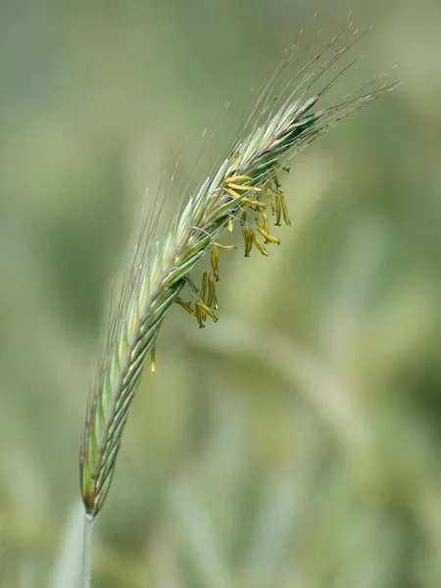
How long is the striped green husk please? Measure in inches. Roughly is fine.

about 5in

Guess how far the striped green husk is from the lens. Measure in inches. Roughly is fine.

about 13in

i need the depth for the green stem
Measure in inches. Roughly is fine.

about 12in

